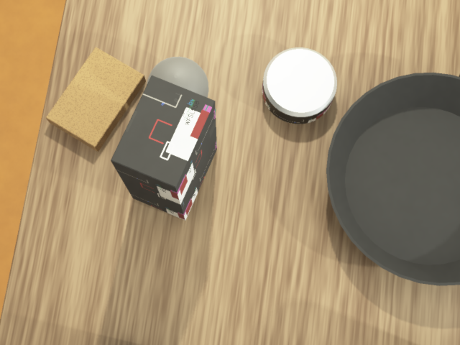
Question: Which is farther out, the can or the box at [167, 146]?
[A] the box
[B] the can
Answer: B

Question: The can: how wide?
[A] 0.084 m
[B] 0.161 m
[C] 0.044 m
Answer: A

